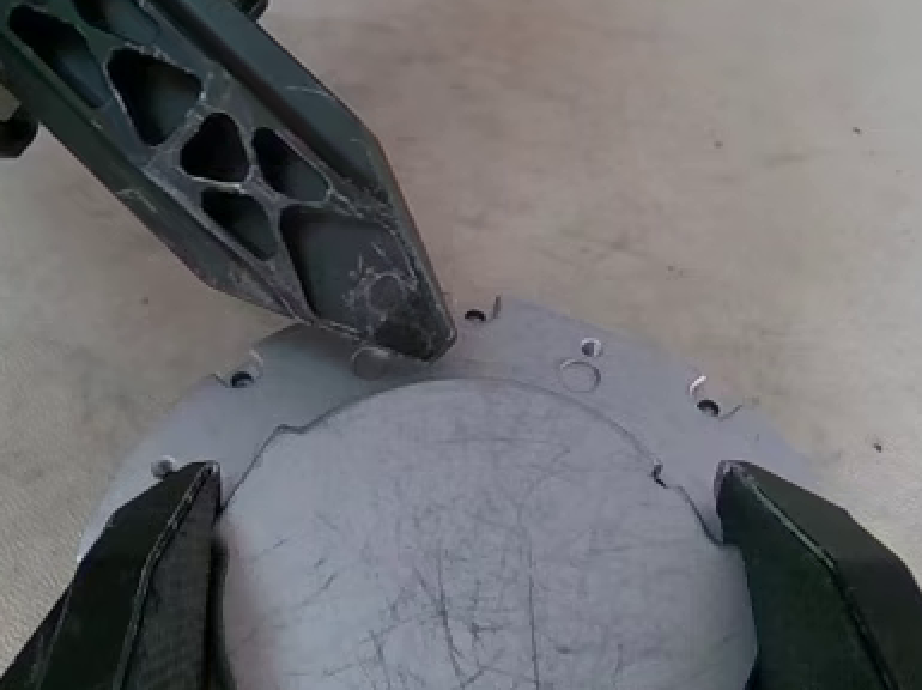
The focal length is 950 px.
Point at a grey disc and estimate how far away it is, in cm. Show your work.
Pixel: (487, 638)
Edges: (223, 633), (750, 633)
Apparent size = 750 - 223 = 527 px
Actual size ~ 5.3 cm
Depth = focal length * actual size / apparent size = 950 * 5.3 / 527 = 9.6 cm
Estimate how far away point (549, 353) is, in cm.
11.9
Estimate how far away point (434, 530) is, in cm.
10.0
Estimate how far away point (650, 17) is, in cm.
21.1
